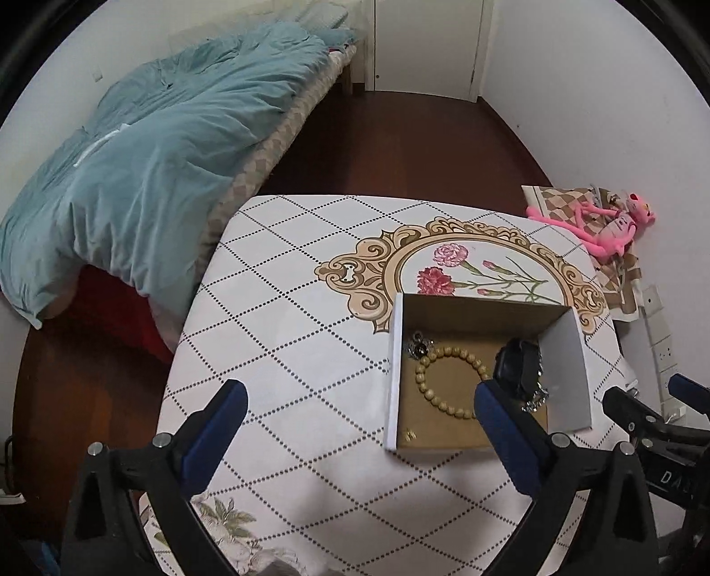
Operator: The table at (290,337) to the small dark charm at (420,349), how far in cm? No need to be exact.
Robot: The distance is about 13 cm.
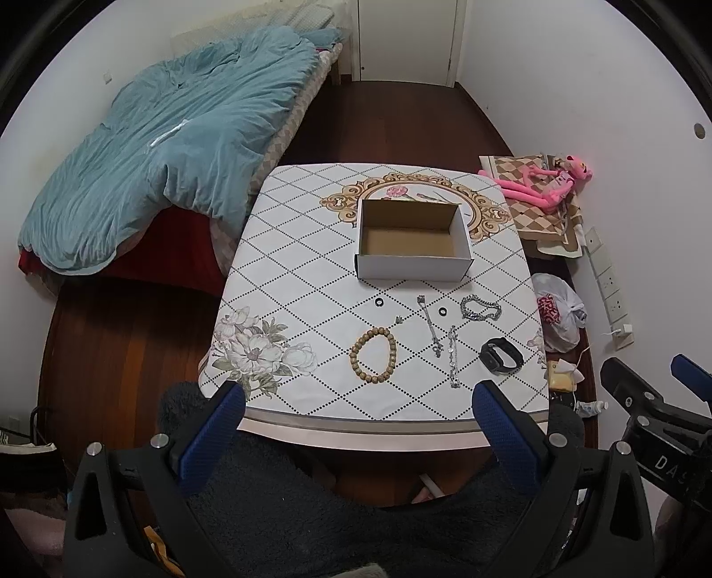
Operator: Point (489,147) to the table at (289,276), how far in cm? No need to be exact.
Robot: The distance is about 162 cm.
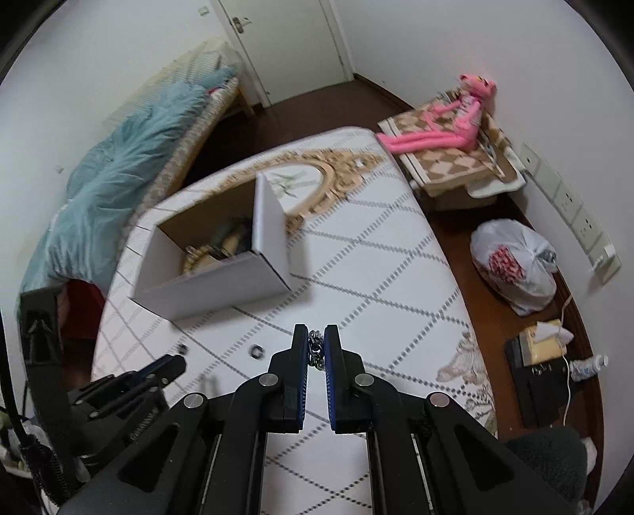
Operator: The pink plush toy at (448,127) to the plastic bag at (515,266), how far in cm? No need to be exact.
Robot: The distance is about 56 cm.
